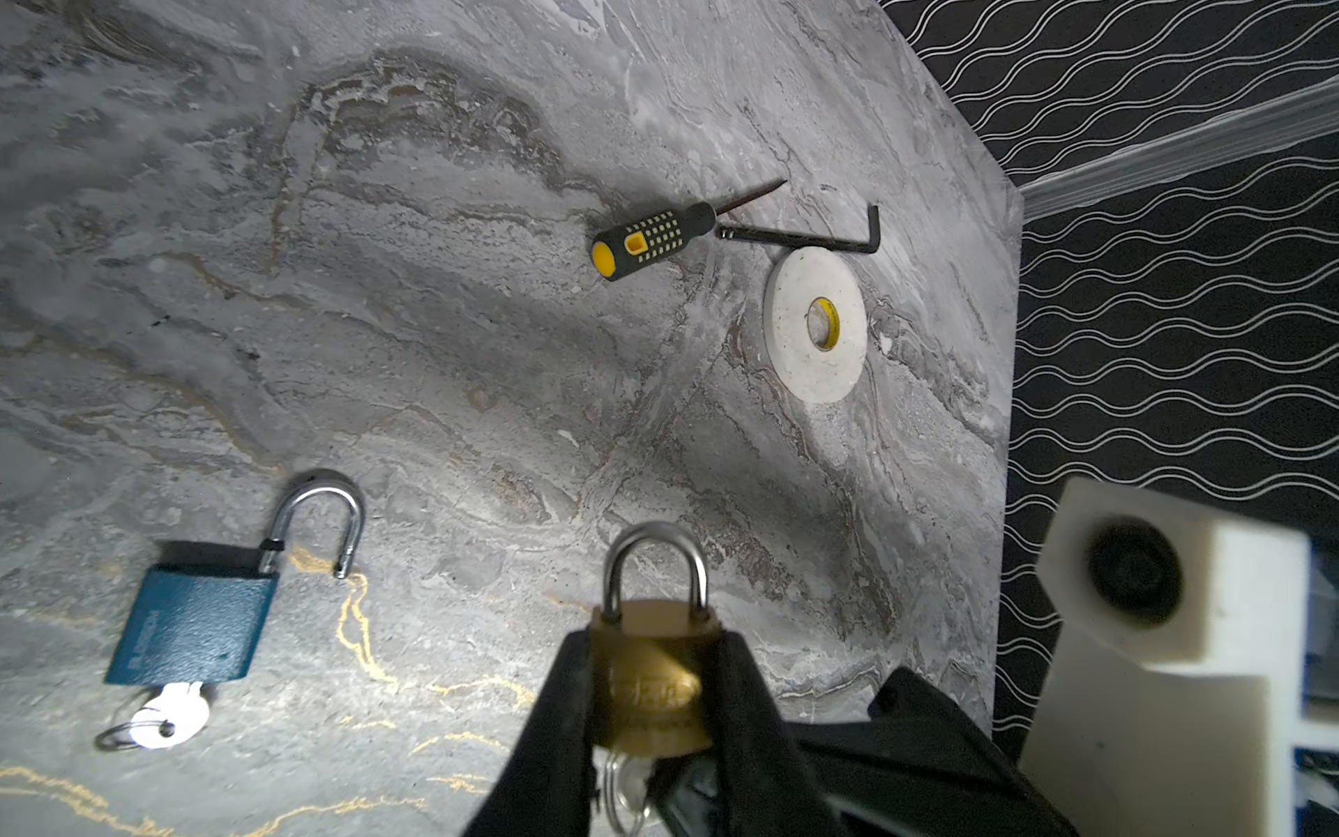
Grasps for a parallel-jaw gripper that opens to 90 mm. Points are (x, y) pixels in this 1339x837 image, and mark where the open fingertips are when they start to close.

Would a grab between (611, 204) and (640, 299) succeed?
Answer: Yes

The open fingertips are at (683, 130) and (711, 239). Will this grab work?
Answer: No

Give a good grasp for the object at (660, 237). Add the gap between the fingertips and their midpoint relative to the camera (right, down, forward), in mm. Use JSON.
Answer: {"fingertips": [[639, 203], [665, 280]], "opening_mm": 45, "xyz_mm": [-3, -86, 289]}

